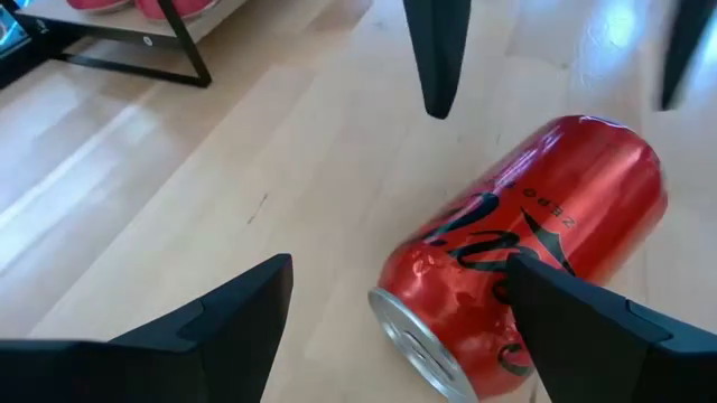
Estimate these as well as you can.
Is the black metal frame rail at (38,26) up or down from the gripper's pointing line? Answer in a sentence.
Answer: To aim directly at the black metal frame rail at (38,26), the end effector must shift, in its own frame, up.
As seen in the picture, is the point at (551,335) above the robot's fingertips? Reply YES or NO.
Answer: NO.
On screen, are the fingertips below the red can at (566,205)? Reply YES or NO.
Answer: YES.
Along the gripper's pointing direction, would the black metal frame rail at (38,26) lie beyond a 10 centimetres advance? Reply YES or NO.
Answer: YES
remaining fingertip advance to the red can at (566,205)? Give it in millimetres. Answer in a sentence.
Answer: To be level with the red can at (566,205), the gripper must still advance 19 millimetres.
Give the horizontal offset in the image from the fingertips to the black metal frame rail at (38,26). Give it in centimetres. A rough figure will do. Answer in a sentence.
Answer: The sideways correction needed to align the end effector with the black metal frame rail at (38,26) is 31 centimetres left.
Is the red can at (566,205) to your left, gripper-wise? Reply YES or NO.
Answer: NO
